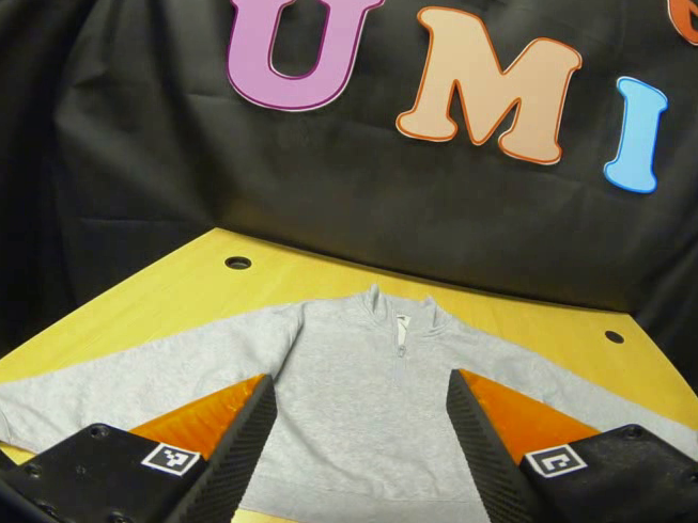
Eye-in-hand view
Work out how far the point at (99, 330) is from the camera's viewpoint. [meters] Looks like 0.385m.
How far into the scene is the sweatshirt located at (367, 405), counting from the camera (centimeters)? Depth: 38.7cm.
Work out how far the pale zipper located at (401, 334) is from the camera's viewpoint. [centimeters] Close to 52.2cm.
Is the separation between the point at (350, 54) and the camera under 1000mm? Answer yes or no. yes
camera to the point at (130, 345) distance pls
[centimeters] The camera is 38.2cm from the point at (130, 345).
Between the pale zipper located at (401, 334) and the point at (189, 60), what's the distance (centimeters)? It comes to 73.2cm.
